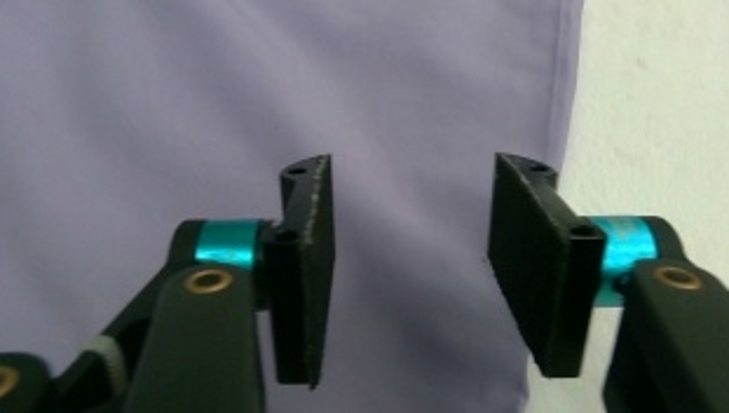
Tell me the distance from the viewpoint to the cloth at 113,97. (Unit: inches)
About 6.2 inches.

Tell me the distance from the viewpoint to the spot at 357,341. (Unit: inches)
About 4.6 inches.

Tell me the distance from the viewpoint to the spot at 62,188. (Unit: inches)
About 5.4 inches.

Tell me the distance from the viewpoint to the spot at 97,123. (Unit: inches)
About 5.9 inches.

